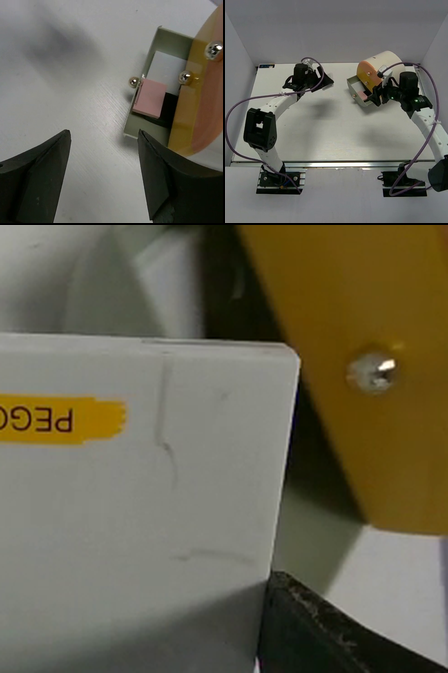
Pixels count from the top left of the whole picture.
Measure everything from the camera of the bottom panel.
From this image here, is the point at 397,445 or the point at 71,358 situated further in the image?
the point at 397,445

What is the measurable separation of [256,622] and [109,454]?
46mm

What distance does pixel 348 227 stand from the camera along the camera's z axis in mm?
308

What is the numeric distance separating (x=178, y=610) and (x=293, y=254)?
0.22 meters

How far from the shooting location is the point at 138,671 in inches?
5.53

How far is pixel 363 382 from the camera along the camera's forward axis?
332mm

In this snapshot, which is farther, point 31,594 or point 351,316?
point 351,316

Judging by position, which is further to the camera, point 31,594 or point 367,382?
point 367,382

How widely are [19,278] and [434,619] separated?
53.4cm

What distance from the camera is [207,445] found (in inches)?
5.05

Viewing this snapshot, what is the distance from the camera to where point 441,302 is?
0.31m

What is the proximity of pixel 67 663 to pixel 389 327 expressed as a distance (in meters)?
0.23

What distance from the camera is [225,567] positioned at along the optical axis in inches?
5.37

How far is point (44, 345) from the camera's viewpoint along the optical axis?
0.391 ft

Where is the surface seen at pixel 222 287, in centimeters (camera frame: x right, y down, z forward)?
(-0.2, -8.2, 37.6)

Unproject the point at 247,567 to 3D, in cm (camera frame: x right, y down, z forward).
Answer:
(0.4, 2.3, 13.7)

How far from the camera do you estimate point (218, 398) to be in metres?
0.13
